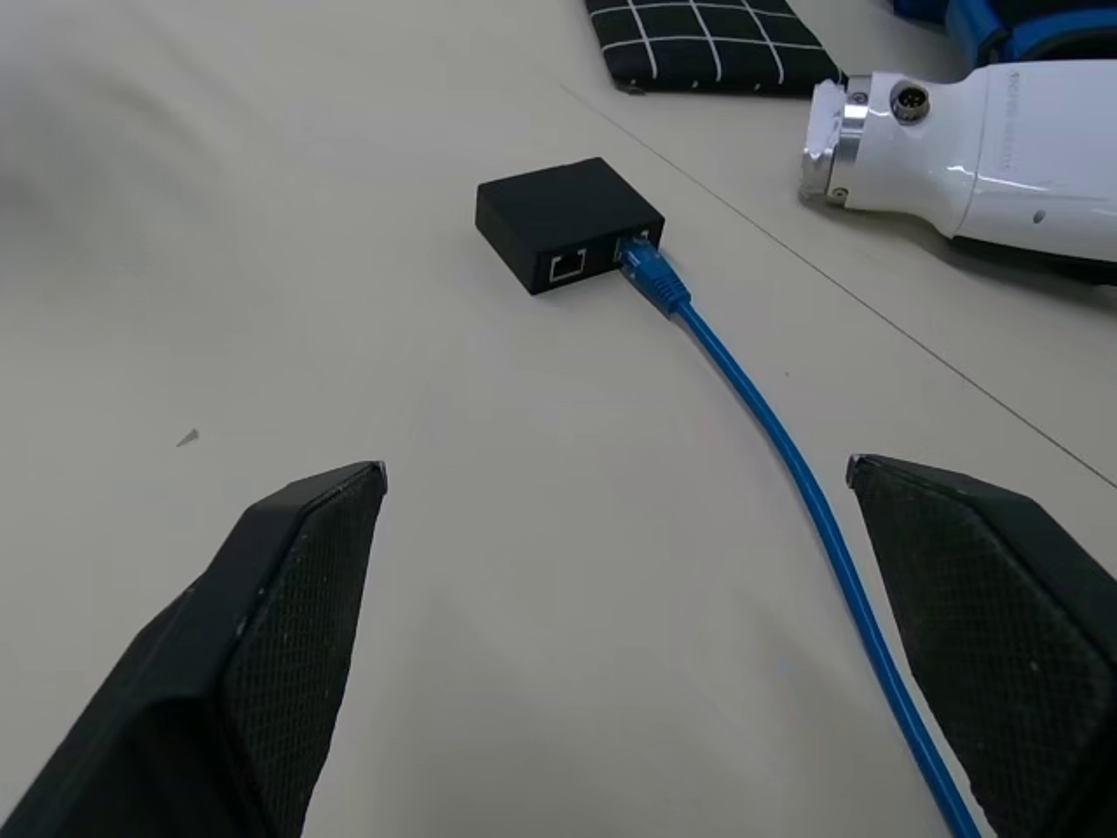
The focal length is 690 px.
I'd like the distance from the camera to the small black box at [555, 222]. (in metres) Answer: 0.243 metres.
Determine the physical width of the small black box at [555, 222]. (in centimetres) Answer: 5.9 centimetres.
